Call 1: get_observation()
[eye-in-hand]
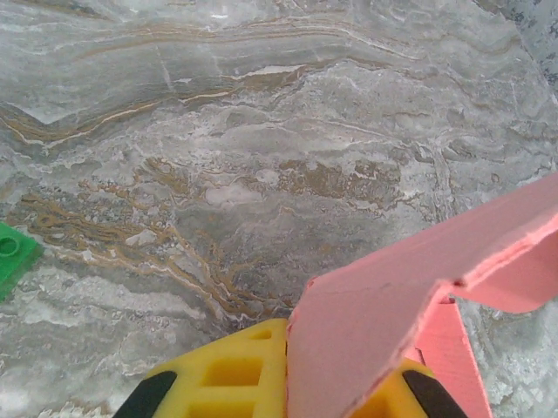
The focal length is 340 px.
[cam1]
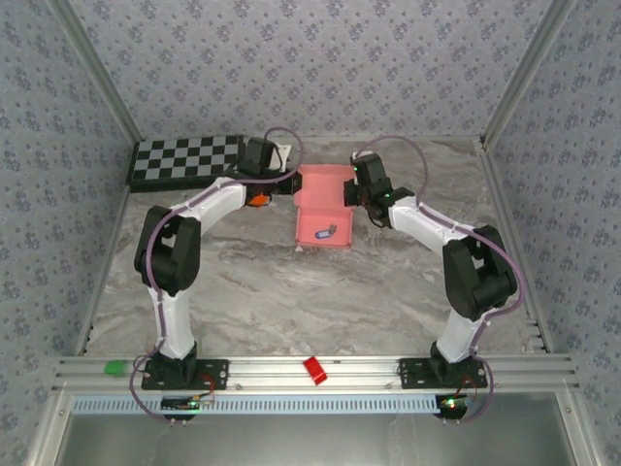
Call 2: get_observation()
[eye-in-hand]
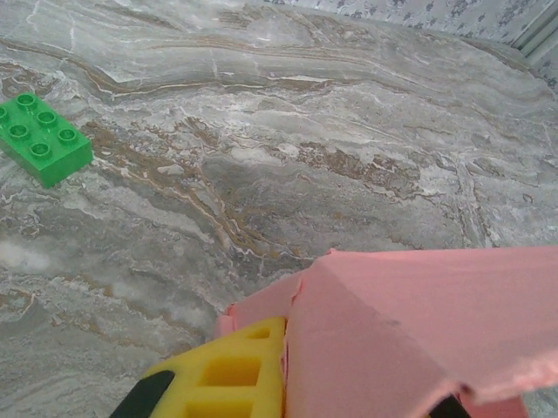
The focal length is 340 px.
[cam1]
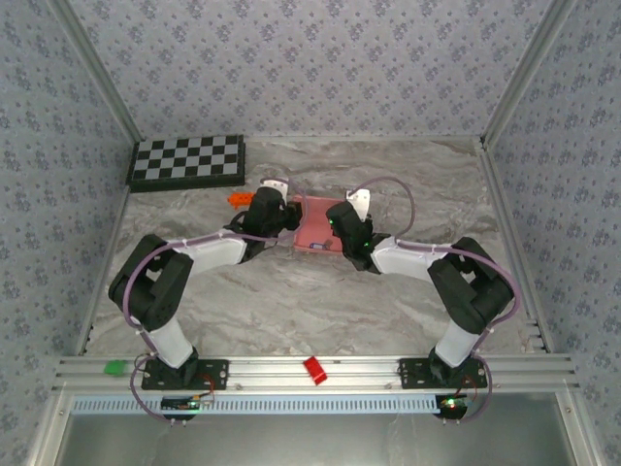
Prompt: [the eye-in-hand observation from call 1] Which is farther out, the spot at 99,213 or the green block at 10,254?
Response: spot at 99,213

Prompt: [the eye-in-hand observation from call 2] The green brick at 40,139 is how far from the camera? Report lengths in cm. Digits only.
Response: 19

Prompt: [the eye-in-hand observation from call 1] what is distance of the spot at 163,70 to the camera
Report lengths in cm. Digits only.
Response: 23

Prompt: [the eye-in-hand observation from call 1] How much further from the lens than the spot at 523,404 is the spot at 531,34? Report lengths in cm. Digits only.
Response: 25

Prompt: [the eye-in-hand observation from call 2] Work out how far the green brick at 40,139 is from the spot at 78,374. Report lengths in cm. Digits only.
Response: 13

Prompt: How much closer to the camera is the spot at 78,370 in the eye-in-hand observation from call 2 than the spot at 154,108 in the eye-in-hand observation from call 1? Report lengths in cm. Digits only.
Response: 6

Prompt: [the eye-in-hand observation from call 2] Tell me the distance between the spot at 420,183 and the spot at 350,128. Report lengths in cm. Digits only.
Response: 8

